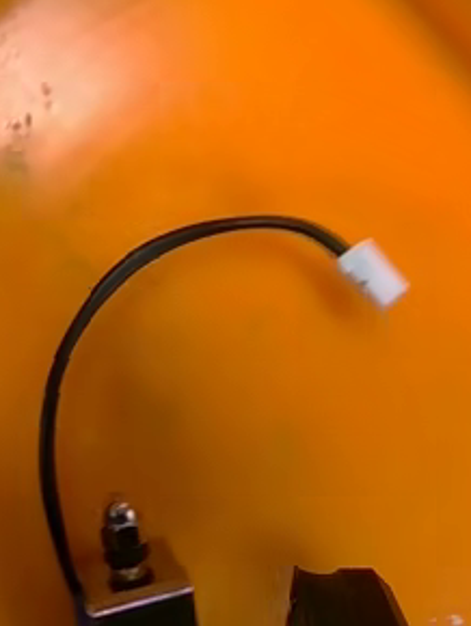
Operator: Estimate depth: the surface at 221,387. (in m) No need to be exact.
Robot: It's 0.13 metres away.
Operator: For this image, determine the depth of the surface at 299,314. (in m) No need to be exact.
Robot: The depth is 0.13 metres.
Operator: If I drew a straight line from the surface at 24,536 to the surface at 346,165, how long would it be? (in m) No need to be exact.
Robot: I'd say 0.07 metres.
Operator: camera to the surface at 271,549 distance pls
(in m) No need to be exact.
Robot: It's 0.13 metres away.
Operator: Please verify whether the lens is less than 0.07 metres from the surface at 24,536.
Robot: No
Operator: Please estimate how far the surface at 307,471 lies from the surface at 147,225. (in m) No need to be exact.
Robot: It's about 0.04 metres.
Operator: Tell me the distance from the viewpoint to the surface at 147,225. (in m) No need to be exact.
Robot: I'd estimate 0.12 metres.
